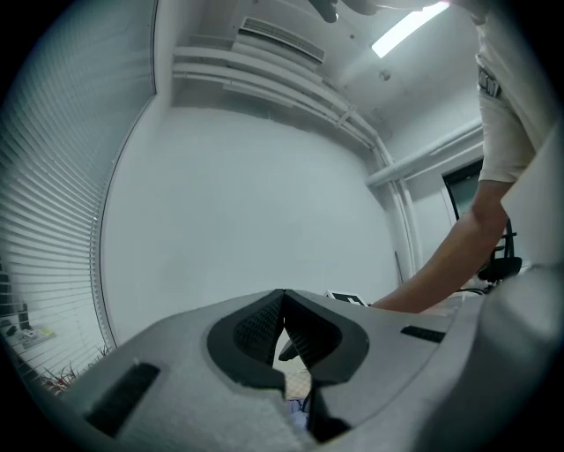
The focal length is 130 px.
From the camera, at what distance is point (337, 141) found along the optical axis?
176.1 cm

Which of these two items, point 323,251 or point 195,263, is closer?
point 195,263

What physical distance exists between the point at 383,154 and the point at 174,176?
242.0 cm

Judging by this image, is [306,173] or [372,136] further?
[372,136]

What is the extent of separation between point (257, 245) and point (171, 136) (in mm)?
1086

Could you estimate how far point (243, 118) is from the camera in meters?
1.080

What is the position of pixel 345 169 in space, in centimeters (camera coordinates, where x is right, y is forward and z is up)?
(86.3, 162.5, 76.5)

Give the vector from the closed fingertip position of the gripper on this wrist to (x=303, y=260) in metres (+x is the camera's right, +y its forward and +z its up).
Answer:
(0.156, 0.885, -0.219)

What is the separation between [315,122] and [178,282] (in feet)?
7.781

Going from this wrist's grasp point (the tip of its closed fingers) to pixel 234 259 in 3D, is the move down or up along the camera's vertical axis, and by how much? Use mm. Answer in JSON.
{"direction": "down", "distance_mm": 154}

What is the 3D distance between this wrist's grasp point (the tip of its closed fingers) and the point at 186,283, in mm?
798

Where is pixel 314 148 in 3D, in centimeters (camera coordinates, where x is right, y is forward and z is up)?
(37.6, 141.8, 90.3)

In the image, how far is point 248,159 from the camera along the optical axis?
3.252 ft

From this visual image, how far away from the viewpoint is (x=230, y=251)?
2.569 ft

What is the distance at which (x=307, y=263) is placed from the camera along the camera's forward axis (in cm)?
100.4

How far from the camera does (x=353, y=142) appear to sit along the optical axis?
2.067 metres

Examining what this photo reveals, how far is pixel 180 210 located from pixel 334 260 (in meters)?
1.249

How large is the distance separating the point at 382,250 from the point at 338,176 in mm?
1210

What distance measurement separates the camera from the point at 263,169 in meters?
1.036

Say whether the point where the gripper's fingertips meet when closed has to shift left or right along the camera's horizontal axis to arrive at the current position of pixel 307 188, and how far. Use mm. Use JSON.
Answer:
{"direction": "right", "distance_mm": 223}

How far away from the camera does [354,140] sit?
6.793ft

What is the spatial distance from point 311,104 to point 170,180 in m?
1.547

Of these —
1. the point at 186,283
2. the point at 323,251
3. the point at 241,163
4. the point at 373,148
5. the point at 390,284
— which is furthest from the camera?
the point at 373,148

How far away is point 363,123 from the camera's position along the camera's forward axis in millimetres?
1396

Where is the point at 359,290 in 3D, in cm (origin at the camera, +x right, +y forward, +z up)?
(82.6, 121.4, -69.5)

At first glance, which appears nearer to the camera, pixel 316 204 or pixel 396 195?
pixel 316 204

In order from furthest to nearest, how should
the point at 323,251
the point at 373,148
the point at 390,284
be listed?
the point at 373,148, the point at 390,284, the point at 323,251
